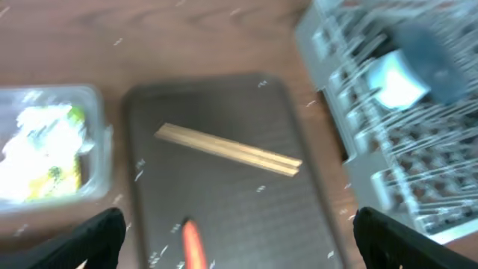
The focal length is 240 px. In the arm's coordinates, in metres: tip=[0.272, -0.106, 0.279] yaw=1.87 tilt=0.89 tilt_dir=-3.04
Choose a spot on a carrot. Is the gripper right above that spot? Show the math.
Carrot: at (193, 246)
Where the gripper would land: (191, 233)
Error right in the image ≈ 0.003 m
Error up in the image ≈ -0.017 m
Image right, in the arm's axes = (cos(yaw), sin(yaw)) = (cos(1.87), sin(1.87)) = (-0.295, 0.956)
Image up, in the arm's axes = (-sin(yaw), cos(yaw)) = (-0.956, -0.295)
Move = error right * image right + error up * image up = 0.003 * (-0.295, 0.956) + (-0.017) * (-0.956, -0.295) = (0.015, 0.008) m
Target = tip + move = (0.272, -0.106) + (0.015, 0.008) = (0.287, -0.098) m
Distance to move = sqrt(0.015^2 + 0.008^2) = 0.017 m
Lined up (within 0.02 m)? 0.017 < 0.02, so yes
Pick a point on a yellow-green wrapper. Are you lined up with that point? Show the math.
Yellow-green wrapper: at (64, 172)
Where the gripper would land: (191, 233)
Error right in the image ≈ -0.178 m
Error up in the image ≈ 0.073 m
Image right, in the arm's axes = (cos(yaw), sin(yaw)) = (cos(1.87), sin(1.87)) = (-0.295, 0.956)
Image up, in the arm's axes = (-sin(yaw), cos(yaw)) = (-0.956, -0.295)
Move = error right * image right + error up * image up = -0.178 * (-0.295, 0.956) + 0.073 * (-0.956, -0.295) = (-0.017, -0.192) m
Target = tip + move = (0.272, -0.106) + (-0.017, -0.192) = (0.255, -0.298) m
Distance to move = sqrt((-0.017)^2 + (-0.192)^2) = 0.193 m
Lined up (within 0.02 m)? 0.193 >= 0.02, so no
